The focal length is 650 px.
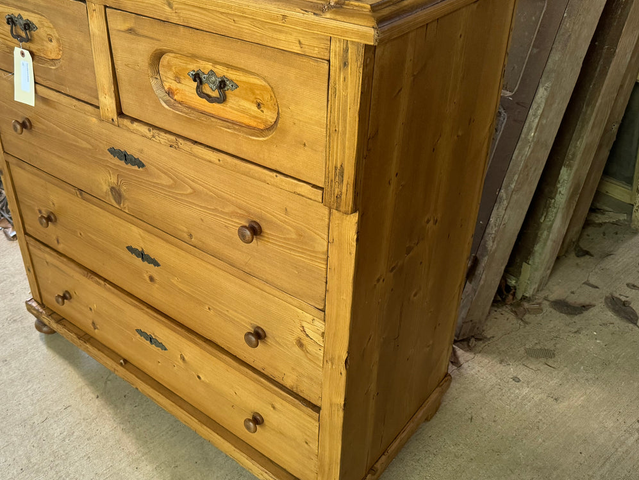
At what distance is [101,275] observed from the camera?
1829 mm

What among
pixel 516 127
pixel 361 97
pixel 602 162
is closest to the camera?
pixel 361 97

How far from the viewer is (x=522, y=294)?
2.49 m

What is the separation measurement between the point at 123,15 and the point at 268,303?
2.13ft

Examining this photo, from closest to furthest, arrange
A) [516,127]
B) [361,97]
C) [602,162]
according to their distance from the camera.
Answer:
[361,97]
[516,127]
[602,162]

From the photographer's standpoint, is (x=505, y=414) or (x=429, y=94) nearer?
(x=429, y=94)

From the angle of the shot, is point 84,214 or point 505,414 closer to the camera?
point 84,214

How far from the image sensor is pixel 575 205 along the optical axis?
245 centimetres

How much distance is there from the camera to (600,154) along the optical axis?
2.44 m

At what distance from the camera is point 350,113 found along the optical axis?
992mm

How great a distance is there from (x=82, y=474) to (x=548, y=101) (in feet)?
5.65

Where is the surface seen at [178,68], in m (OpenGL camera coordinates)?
(-0.27, 0.33, -1.22)

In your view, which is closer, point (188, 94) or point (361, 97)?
point (361, 97)

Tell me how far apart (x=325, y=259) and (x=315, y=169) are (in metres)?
0.19

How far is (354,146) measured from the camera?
102 cm

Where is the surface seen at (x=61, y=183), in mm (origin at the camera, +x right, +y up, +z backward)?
(-707, 155, -1722)

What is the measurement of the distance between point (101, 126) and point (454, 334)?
1296 mm

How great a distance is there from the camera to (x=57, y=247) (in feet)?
6.33

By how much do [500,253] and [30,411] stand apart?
63.1 inches

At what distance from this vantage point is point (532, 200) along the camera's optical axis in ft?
7.63

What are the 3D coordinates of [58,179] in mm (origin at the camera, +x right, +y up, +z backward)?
(-716, 166, -1723)

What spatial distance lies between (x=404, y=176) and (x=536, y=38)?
97 centimetres

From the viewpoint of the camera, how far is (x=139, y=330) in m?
1.81
